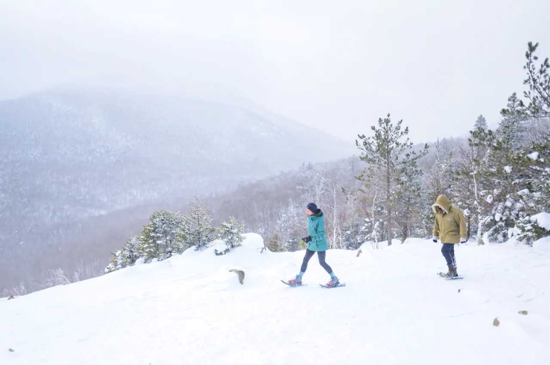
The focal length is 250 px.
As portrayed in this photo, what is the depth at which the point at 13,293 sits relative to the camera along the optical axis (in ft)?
195

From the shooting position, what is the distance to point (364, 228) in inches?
1163

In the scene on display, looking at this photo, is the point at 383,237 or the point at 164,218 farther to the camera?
the point at 383,237

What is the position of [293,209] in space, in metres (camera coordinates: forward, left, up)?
(63.06, -4.66, -6.69)

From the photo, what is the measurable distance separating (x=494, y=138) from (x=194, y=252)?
14968 millimetres

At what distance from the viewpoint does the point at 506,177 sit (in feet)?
36.6

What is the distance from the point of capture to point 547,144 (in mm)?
7391

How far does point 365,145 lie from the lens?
53.2ft

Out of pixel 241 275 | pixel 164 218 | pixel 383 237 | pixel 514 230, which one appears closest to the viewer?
pixel 241 275

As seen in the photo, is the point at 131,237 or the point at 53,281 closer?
the point at 131,237

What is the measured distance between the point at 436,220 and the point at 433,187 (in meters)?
16.8

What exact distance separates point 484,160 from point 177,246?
18217 millimetres

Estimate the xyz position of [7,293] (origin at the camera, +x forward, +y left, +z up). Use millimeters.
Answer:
(56969, 60136, -25012)

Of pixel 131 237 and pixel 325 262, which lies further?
pixel 131 237

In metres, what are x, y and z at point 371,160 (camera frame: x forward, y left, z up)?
(16.23, -6.19, 1.39)

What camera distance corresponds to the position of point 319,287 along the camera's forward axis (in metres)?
6.21

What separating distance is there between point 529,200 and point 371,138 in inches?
313

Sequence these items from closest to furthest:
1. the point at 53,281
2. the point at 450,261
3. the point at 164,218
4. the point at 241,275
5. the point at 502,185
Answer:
the point at 450,261
the point at 241,275
the point at 502,185
the point at 164,218
the point at 53,281

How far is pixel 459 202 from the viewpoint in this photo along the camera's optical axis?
17406 millimetres

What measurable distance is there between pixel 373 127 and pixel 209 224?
1172 cm

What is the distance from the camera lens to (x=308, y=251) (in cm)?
613

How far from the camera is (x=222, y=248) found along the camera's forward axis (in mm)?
11203

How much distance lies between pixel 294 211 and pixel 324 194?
7952mm
